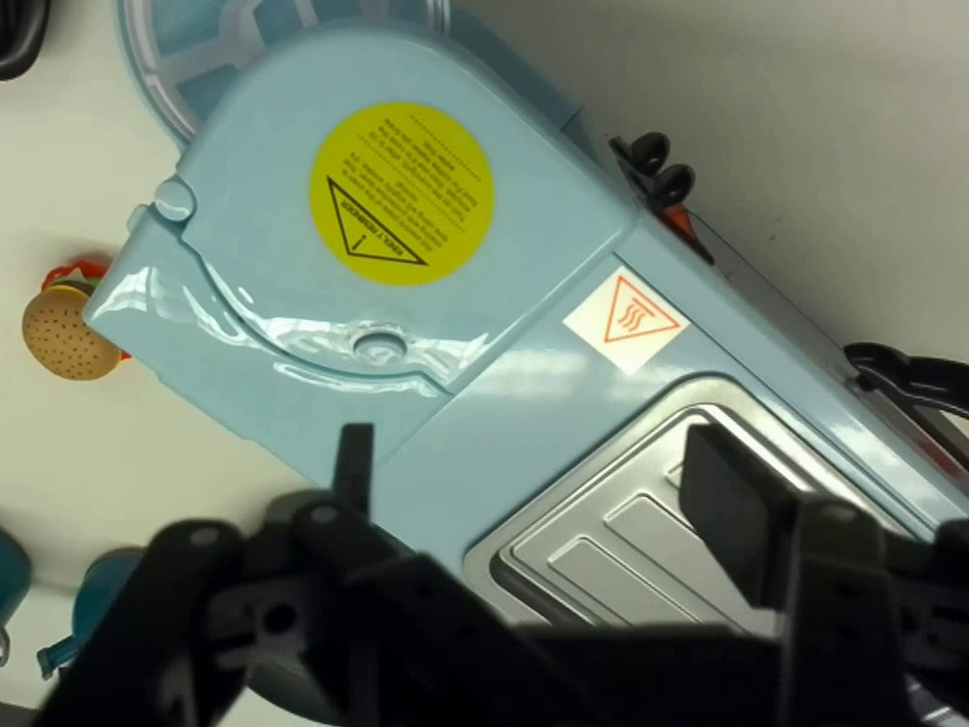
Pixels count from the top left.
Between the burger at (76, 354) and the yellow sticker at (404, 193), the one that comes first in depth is the yellow sticker.
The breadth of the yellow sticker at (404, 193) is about 6.5 cm.
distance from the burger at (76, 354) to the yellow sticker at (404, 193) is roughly 33.0 cm
